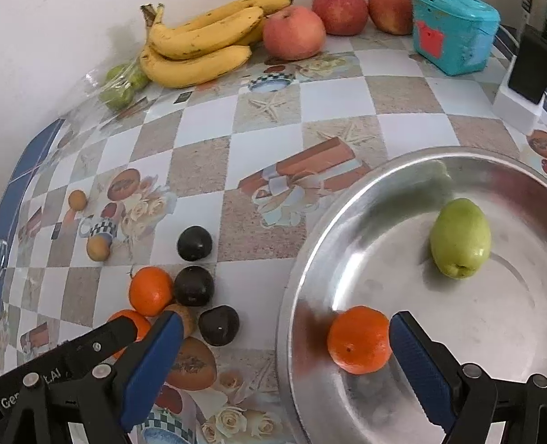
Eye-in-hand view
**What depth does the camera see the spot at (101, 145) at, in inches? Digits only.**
13

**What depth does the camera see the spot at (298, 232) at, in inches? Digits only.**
7

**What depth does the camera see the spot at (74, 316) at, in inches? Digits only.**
8

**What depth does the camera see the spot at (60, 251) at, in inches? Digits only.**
10

